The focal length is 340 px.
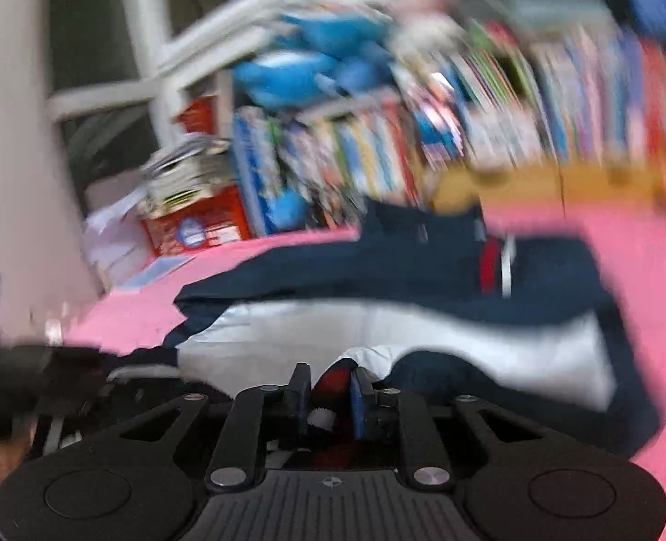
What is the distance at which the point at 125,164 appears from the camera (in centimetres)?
81.9

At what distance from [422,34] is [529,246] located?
444 mm

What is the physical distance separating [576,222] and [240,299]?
1.559 feet

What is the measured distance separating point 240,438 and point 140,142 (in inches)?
41.50

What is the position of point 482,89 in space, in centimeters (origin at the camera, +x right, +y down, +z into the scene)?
(26.3, -32.4, 51.6)

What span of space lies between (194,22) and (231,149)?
21.33 inches

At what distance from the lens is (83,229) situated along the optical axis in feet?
2.284

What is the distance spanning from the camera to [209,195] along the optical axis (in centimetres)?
64.7

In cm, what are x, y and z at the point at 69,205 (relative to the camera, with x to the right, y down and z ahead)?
(-64.1, -17.1, 65.8)

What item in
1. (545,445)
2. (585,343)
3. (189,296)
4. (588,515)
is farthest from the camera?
(189,296)

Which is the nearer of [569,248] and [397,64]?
[569,248]

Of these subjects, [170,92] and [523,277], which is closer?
[523,277]

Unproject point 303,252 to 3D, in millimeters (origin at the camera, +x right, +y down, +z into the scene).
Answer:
(-40, -25, 473)

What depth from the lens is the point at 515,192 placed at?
50.2 cm

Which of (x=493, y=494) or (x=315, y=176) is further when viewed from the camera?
(x=315, y=176)

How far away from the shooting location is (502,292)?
28.8 centimetres

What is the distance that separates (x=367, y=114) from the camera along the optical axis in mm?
599

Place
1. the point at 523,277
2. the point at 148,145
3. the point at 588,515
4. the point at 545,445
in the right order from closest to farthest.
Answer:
the point at 588,515 < the point at 545,445 < the point at 523,277 < the point at 148,145

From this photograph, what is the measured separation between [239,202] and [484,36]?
1.993 feet

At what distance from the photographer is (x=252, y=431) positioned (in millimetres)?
69

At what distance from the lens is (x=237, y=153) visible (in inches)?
26.82

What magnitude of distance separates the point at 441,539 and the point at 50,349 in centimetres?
30.4

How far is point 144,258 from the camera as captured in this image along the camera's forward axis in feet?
2.823
